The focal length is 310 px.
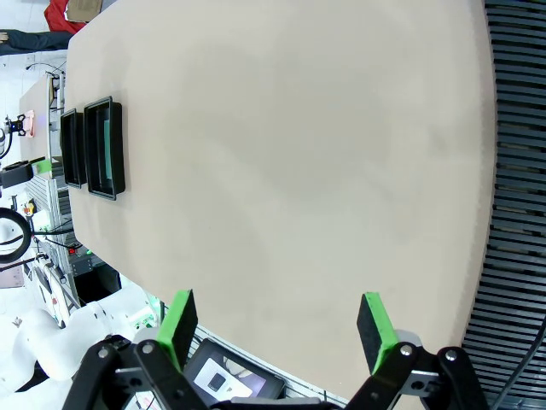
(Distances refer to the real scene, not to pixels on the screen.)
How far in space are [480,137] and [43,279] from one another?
2.550 meters

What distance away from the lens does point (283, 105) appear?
30.6cm

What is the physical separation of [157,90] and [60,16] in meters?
2.789

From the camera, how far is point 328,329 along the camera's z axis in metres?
0.332

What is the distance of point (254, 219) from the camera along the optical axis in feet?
1.185

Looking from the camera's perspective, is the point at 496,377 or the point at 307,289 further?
the point at 307,289

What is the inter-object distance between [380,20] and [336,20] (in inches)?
1.74

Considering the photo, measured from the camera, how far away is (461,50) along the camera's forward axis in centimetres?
19.5

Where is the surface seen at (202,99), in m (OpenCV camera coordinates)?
(-0.091, -0.147, 0.370)

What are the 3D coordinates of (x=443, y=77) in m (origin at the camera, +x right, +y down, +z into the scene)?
(0.143, -0.114, 0.211)

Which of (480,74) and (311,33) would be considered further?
(311,33)

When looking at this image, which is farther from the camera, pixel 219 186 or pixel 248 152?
pixel 219 186

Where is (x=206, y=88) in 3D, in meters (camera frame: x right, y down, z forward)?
(-0.084, -0.159, 0.362)

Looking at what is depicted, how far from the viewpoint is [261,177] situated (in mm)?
342

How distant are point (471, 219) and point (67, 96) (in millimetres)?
916

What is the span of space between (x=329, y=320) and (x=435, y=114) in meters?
0.242

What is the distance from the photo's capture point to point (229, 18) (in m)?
0.319

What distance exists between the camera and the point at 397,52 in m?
0.228

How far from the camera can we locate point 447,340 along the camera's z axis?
9.88 inches

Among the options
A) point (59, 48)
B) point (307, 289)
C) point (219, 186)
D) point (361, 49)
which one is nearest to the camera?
point (361, 49)

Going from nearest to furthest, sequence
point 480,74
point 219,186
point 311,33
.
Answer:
point 480,74 < point 311,33 < point 219,186

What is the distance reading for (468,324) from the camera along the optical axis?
0.218 meters

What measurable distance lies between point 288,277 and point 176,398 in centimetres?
28.5
